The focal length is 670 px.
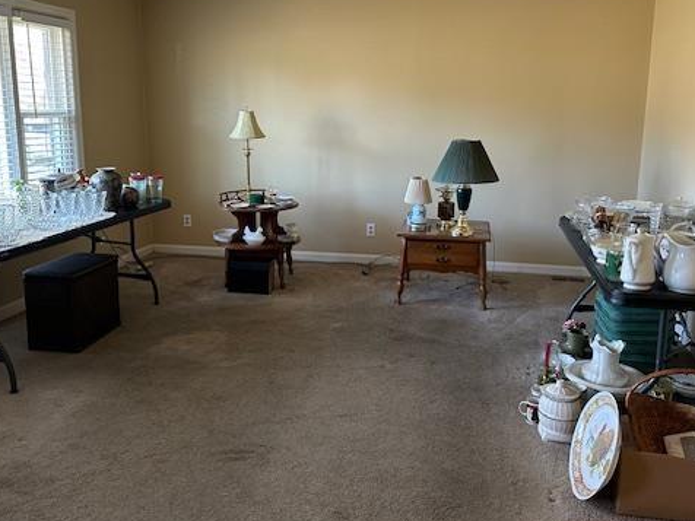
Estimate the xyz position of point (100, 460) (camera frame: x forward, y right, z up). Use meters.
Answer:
(2.67, -0.97, -0.78)

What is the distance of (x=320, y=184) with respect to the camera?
5.84 metres

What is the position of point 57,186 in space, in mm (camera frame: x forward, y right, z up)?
(4026, -1732, 446)

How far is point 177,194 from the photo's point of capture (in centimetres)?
611

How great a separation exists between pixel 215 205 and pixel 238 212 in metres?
1.27

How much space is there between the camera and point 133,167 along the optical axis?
5.80 meters

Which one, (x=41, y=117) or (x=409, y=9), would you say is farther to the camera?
(x=409, y=9)

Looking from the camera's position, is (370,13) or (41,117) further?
(370,13)

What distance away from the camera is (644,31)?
5.09 meters

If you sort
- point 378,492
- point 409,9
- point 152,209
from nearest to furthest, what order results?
point 378,492 → point 152,209 → point 409,9

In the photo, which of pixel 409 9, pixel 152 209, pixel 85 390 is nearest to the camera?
pixel 85 390

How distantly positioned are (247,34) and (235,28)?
0.11 m

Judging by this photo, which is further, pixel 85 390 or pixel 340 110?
pixel 340 110

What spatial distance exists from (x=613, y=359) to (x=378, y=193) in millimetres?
3148

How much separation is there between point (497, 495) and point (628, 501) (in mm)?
440

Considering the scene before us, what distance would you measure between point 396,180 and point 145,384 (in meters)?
3.03

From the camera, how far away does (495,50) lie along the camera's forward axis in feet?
17.5

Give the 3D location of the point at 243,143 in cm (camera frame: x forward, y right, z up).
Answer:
(586, -91, 102)

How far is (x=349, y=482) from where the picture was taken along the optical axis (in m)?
2.53

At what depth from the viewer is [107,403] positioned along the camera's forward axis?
3.15 metres

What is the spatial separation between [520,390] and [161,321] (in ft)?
7.41

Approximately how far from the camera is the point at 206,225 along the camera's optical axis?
6.11 meters

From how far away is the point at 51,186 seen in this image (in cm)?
401
